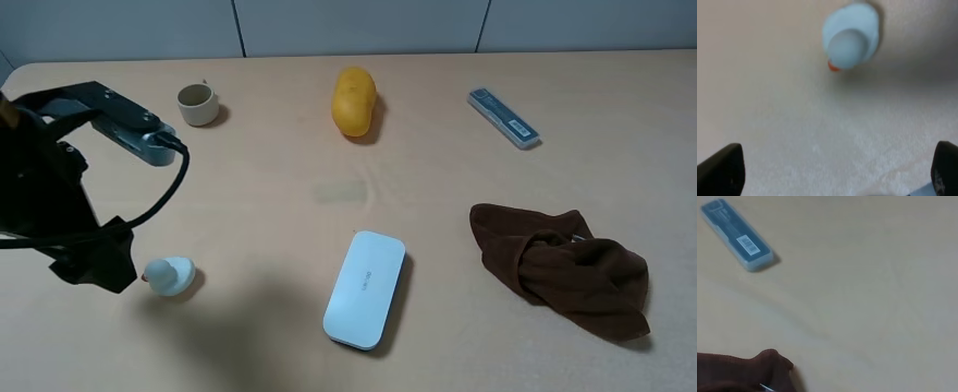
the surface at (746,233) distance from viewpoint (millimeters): 547
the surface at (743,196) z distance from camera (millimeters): 631
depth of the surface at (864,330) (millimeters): 448
